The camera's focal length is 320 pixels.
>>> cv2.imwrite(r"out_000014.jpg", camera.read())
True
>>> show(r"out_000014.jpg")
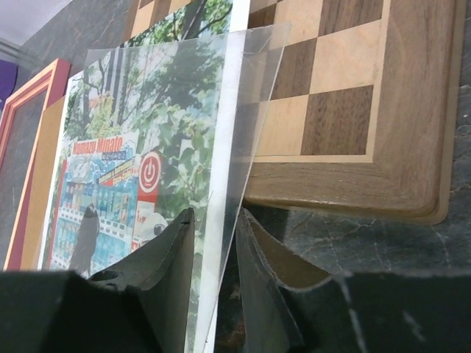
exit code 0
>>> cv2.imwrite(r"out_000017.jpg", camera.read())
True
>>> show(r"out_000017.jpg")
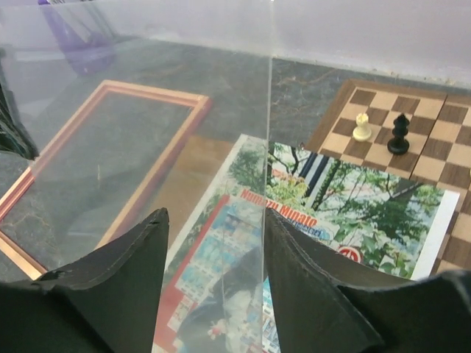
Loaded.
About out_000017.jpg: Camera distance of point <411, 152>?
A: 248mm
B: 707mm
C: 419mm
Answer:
C
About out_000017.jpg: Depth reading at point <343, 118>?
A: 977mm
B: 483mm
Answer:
B
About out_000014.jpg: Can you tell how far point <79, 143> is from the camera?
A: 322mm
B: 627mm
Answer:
A
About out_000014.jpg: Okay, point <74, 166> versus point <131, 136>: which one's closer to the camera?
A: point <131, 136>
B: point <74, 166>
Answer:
A
